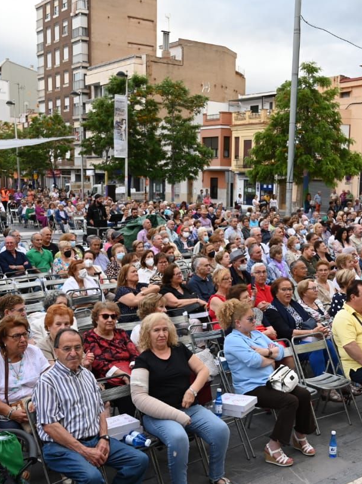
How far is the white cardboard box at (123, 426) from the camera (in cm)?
440.2
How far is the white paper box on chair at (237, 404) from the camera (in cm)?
489.8
